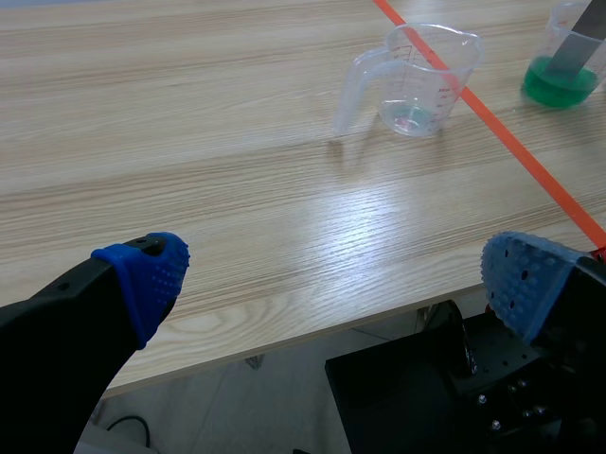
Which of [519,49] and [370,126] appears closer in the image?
[370,126]

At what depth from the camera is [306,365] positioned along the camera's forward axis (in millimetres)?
928

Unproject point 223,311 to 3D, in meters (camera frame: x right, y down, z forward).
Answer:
(-0.061, 0.057, 0.277)

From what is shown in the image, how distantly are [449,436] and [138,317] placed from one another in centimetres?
45.8

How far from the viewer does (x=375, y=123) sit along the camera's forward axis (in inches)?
16.33

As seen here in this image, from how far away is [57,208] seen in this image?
32.6 centimetres

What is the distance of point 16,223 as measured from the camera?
0.315m

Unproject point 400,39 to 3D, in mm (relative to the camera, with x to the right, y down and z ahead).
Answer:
(98, -204, 385)

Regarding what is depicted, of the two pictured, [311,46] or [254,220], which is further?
[311,46]

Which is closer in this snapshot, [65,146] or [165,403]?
[65,146]

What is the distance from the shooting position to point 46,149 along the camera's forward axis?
0.369 meters

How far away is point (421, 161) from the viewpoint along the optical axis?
1.251 ft

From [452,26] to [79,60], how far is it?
1.725 ft

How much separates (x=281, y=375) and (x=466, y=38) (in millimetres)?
801

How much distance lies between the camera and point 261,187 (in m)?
0.351

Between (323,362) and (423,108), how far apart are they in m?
0.725

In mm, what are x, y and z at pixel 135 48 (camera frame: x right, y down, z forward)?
(-225, -246, 486)

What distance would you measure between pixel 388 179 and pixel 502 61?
0.298 meters

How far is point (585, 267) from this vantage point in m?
0.076

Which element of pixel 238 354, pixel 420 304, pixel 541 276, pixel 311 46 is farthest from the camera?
pixel 311 46

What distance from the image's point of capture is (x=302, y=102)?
16.96 inches

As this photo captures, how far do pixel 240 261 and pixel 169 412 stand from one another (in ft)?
2.381

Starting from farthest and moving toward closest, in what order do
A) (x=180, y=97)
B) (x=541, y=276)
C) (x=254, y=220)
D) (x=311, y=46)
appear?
(x=311, y=46) → (x=180, y=97) → (x=254, y=220) → (x=541, y=276)
